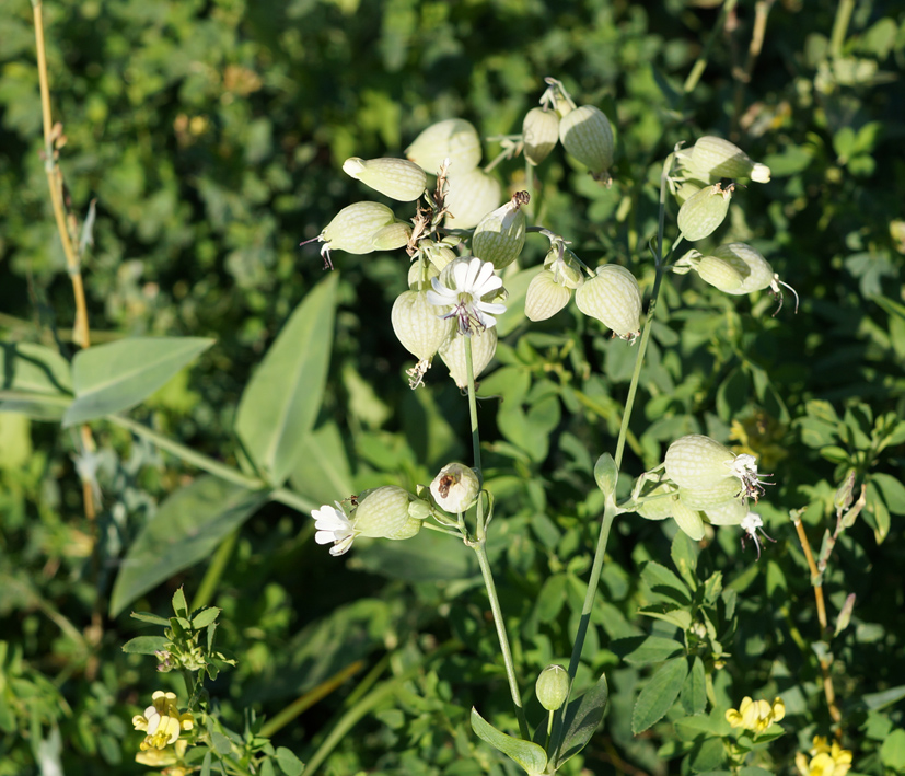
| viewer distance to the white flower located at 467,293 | 25 centimeters |
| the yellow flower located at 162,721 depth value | 26 centimeters |
